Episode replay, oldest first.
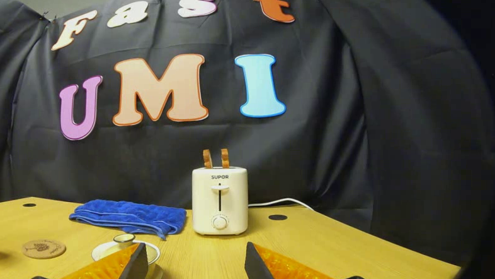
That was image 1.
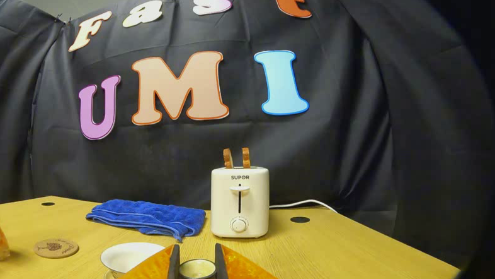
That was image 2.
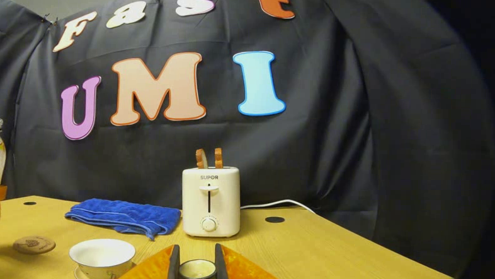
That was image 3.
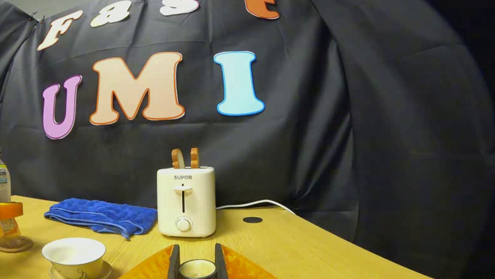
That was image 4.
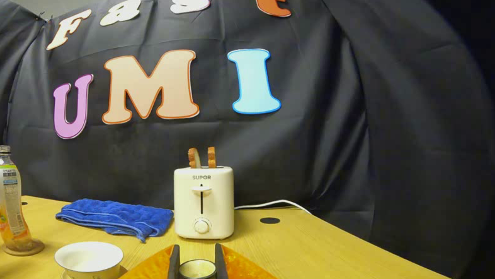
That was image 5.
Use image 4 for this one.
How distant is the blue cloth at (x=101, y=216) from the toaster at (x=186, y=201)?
About 24.4 cm
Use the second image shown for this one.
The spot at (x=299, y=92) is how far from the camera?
About 72.2 cm
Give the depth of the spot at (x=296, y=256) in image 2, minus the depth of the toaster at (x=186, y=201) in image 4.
-7.3 cm
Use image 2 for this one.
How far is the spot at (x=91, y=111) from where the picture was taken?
About 72.3 cm
